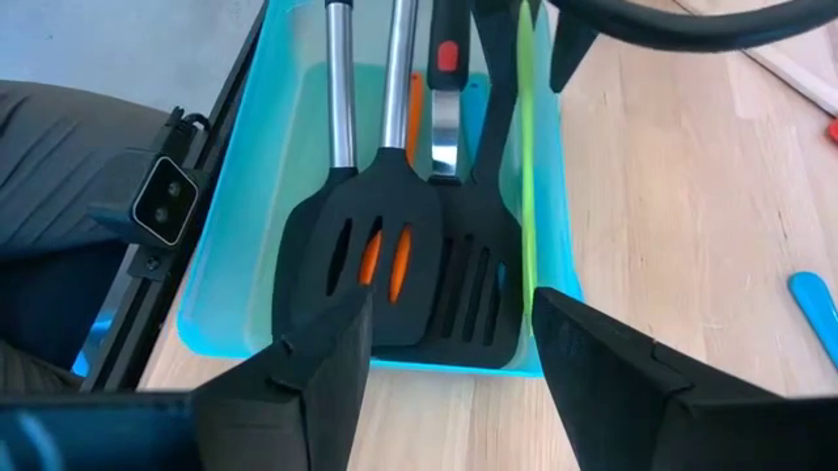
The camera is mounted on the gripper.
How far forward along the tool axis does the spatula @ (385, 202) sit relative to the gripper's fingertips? 0.157 metres
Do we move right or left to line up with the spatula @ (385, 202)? left
